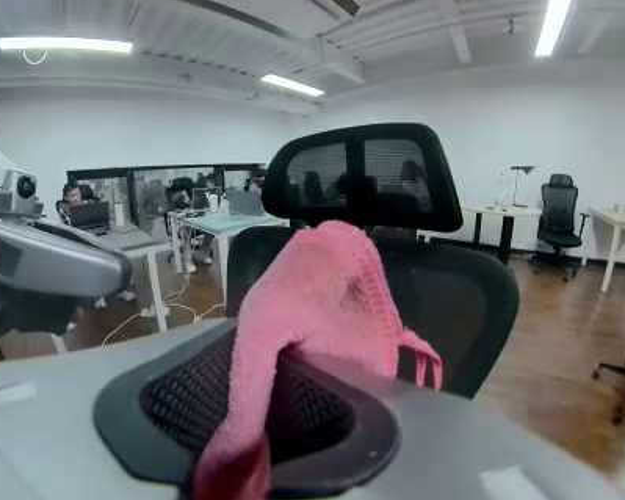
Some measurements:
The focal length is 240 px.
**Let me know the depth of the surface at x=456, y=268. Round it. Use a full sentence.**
The range from the camera to the surface at x=456, y=268 is 31 centimetres.

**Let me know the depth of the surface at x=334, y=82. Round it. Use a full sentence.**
The range from the camera to the surface at x=334, y=82 is 367 centimetres.

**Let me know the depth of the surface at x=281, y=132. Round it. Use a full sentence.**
The range from the camera to the surface at x=281, y=132 is 450 centimetres.

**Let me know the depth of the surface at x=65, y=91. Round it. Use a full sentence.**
The range from the camera to the surface at x=65, y=91 is 149 centimetres.

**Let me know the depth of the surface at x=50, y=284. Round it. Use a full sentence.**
The range from the camera to the surface at x=50, y=284 is 7 centimetres.

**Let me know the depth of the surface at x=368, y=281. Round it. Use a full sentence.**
The range from the camera to the surface at x=368, y=281 is 11 centimetres.

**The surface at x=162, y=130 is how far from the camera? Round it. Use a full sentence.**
The range from the camera to the surface at x=162, y=130 is 271 centimetres.

